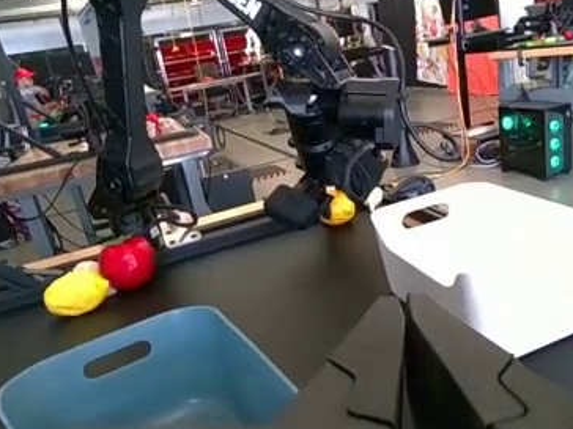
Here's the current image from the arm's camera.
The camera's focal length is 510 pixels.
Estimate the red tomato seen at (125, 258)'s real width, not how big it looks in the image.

6.4 cm

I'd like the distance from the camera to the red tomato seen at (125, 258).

62.2 cm

